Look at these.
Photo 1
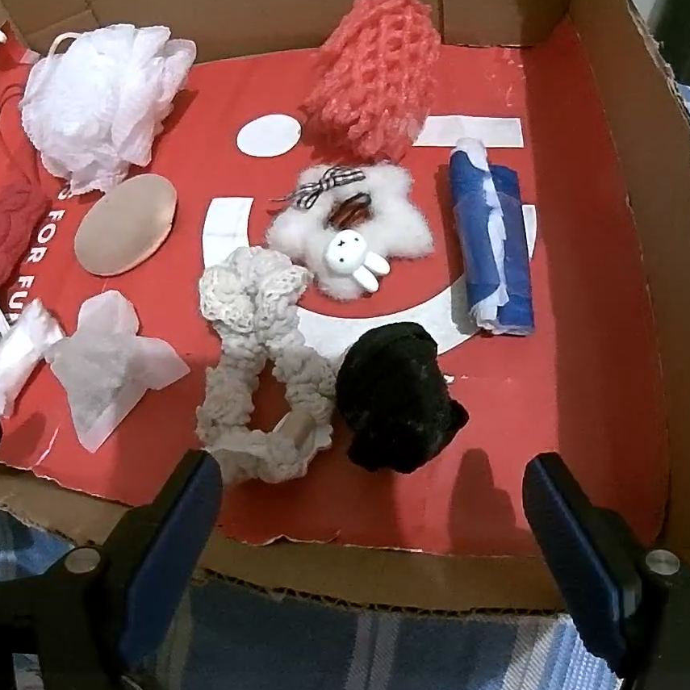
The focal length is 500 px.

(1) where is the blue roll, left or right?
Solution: Right.
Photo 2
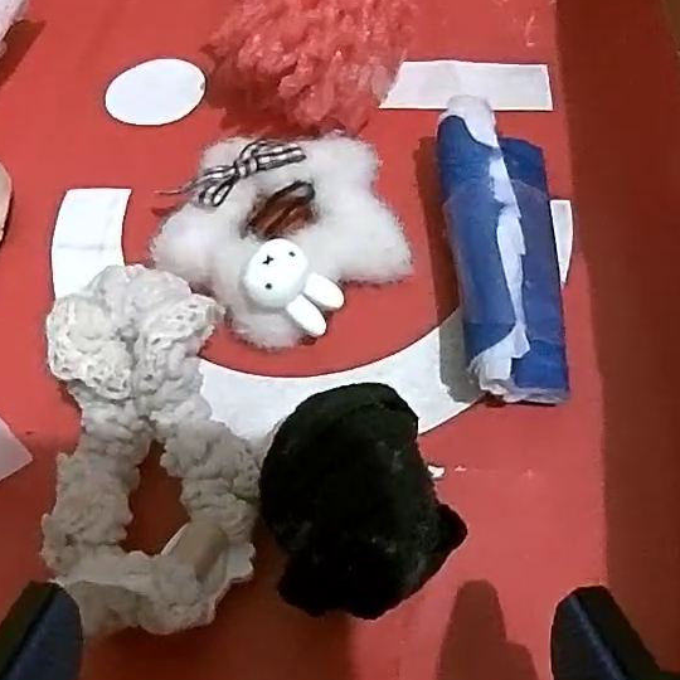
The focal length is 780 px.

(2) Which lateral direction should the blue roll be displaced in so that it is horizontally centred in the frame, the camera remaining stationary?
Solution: Left.
